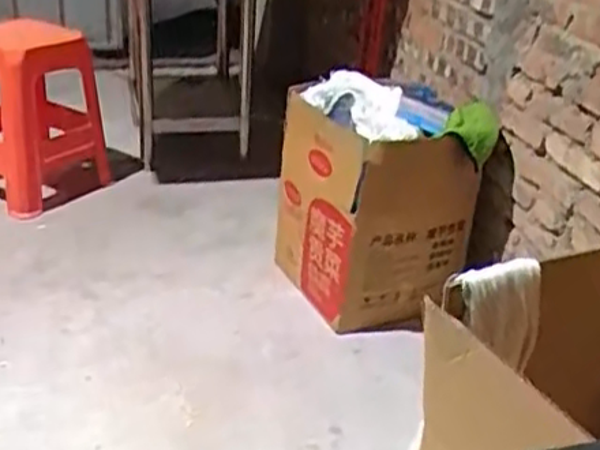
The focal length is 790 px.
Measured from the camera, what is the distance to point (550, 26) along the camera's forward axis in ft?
5.217

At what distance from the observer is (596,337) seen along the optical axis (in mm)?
1181

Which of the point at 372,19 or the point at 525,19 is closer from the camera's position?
the point at 525,19

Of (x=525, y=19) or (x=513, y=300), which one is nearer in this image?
(x=513, y=300)

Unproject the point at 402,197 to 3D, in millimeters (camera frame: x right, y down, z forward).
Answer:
(217, -59, 1683)

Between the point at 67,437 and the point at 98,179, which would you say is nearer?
the point at 67,437

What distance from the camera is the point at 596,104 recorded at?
1.491 m

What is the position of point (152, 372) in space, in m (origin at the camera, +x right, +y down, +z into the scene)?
(-0.308, 0.308, 1.633)

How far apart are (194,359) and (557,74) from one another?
945mm

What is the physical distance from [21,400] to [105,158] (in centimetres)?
98.2

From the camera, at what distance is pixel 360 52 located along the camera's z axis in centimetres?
272.2

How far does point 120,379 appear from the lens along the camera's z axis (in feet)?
5.281

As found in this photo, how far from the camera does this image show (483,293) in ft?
3.198

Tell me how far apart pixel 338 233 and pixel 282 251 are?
0.214 meters

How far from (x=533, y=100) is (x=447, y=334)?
927mm

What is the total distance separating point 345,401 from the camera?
1626 millimetres

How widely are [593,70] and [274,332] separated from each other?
84.9 cm

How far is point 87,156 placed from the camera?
2.328 meters

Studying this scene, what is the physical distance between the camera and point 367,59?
8.960ft

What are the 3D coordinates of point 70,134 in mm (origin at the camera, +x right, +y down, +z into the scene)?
(-666, -263, 2267)

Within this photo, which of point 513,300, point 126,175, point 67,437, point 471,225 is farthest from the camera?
point 126,175

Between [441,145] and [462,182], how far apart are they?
102 mm

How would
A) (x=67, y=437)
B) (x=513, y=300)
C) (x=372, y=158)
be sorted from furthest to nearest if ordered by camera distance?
1. (x=372, y=158)
2. (x=67, y=437)
3. (x=513, y=300)
